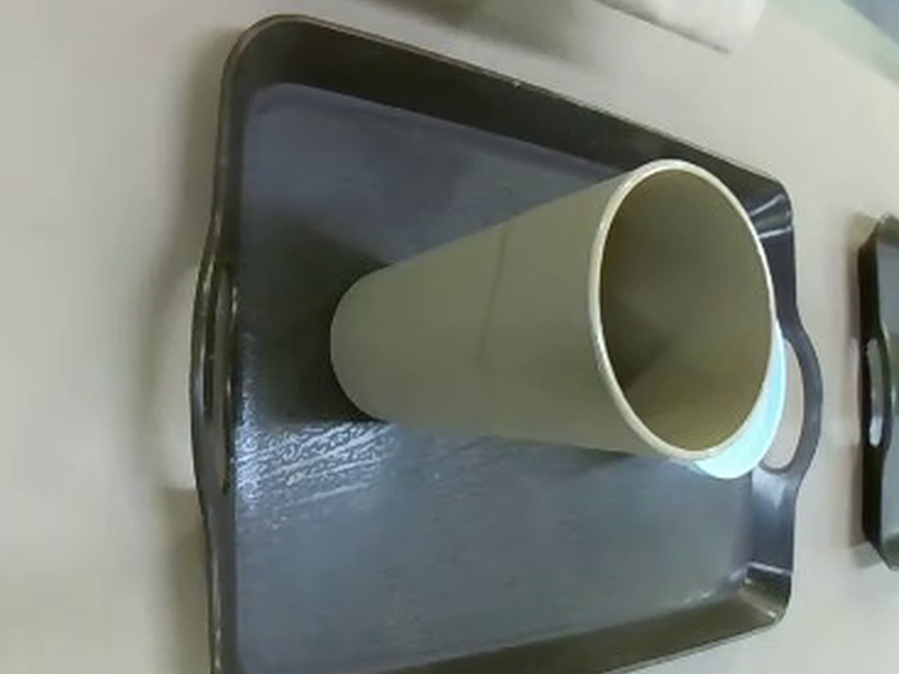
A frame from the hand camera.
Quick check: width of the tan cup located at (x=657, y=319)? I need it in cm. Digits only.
7.3
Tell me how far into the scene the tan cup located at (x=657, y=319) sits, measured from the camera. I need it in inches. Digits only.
12.0
